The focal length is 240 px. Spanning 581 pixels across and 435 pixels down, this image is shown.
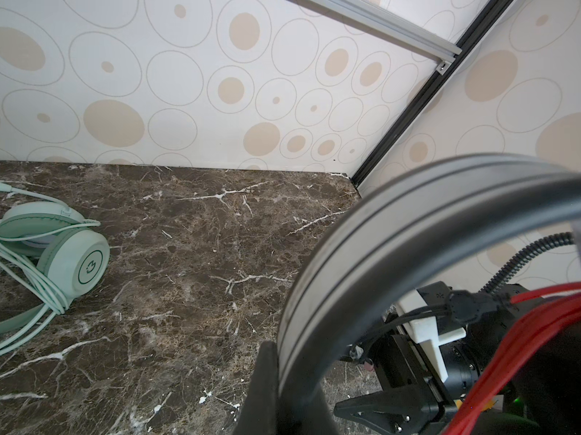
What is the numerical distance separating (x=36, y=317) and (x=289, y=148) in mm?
621

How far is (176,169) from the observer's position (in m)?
0.613

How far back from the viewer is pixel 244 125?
61.5 centimetres

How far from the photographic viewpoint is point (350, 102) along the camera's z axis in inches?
26.53

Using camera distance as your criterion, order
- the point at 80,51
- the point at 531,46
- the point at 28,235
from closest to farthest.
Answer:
the point at 28,235 → the point at 80,51 → the point at 531,46

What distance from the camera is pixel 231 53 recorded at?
47.4 centimetres

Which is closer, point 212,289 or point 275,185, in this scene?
point 212,289

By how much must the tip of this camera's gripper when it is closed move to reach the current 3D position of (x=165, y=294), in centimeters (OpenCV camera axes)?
(-22.7, 8.2, 34.9)

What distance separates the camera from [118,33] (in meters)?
0.390

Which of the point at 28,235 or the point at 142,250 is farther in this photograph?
the point at 142,250

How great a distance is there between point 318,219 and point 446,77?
19.60 inches

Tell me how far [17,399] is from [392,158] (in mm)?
971

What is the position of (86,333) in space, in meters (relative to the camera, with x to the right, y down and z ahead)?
(-0.317, 0.168, 0.368)

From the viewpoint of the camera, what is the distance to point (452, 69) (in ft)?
2.166

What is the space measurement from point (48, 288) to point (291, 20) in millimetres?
570

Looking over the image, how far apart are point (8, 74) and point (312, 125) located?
1.989 feet

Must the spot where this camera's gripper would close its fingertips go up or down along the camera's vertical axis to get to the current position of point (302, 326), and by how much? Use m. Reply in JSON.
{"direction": "up", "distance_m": 0.024}

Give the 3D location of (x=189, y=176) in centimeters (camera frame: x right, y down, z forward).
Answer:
(-26.1, -9.7, 61.6)

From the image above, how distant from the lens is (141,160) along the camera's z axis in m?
0.578

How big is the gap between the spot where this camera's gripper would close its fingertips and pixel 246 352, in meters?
0.402

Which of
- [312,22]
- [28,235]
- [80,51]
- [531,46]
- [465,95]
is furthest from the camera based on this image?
[465,95]

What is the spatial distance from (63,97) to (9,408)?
0.453 meters

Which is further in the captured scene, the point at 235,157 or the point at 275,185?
the point at 275,185

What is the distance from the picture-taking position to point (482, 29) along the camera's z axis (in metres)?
0.596

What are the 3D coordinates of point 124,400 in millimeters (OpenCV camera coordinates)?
(-241, 248, 344)

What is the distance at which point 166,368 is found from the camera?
38.4 cm

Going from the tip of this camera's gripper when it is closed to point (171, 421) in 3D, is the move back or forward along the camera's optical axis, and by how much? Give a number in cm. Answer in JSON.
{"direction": "forward", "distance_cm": 25.9}
